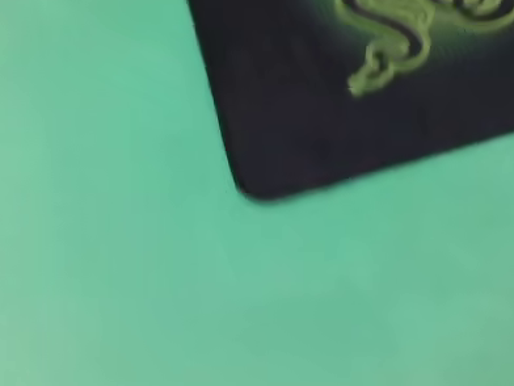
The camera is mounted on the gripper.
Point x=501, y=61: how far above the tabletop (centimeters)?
0.0 centimeters.
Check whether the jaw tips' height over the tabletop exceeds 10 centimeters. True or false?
True.
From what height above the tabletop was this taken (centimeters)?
38.3 centimeters.
